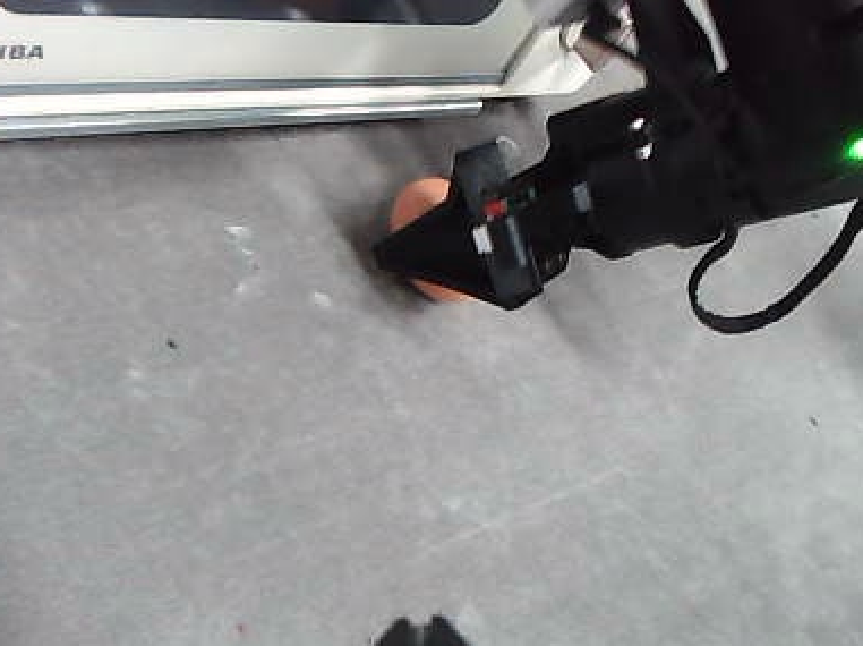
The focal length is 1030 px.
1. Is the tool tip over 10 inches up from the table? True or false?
false
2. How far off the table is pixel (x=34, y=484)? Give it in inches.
It's 0.0 inches up.
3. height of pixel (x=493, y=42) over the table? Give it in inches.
It's 2.3 inches up.
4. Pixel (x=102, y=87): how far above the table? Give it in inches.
Its height is 1.5 inches.
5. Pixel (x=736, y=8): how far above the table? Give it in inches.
Its height is 7.3 inches.
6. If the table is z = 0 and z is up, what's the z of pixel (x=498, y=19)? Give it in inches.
Its height is 2.9 inches.
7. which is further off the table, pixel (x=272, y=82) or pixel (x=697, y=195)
Pixel (x=697, y=195) is higher.
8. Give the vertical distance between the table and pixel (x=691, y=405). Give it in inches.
Its height is 0.0 inches.
